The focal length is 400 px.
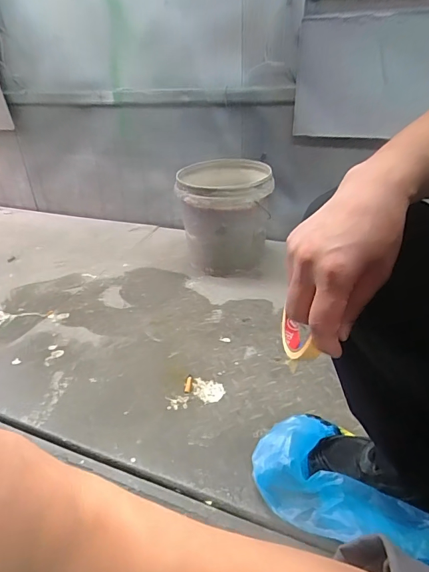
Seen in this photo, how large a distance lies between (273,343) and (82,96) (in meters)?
1.084

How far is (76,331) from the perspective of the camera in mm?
954

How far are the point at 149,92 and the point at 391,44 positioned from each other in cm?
66.4

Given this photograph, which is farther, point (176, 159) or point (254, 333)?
point (176, 159)

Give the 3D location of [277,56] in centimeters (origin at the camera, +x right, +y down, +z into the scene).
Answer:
(16.7, -61.8, 110.9)

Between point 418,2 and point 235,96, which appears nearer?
point 418,2

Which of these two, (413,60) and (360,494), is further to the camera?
(413,60)

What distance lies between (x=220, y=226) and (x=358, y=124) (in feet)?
1.446

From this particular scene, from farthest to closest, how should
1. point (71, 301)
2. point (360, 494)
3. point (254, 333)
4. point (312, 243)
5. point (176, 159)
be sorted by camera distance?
point (176, 159), point (71, 301), point (254, 333), point (360, 494), point (312, 243)

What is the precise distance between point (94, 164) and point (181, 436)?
120.0 cm

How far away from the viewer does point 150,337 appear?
92.7cm

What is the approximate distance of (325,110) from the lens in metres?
1.024

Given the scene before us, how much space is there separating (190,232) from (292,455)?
2.335ft

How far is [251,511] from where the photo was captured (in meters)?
0.557

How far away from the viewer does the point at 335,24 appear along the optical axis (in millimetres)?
972

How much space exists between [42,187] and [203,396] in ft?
4.437

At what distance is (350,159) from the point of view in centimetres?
122.8

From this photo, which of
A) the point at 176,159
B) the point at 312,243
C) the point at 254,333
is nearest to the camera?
the point at 312,243

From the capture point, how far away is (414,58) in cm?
97.8

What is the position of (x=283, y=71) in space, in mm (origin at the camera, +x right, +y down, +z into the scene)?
(181, -570, 1096)

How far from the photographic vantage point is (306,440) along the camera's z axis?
58.1cm

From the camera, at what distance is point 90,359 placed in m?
0.854

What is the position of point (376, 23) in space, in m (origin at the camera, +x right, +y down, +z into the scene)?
(0.370, -0.600, 0.955)
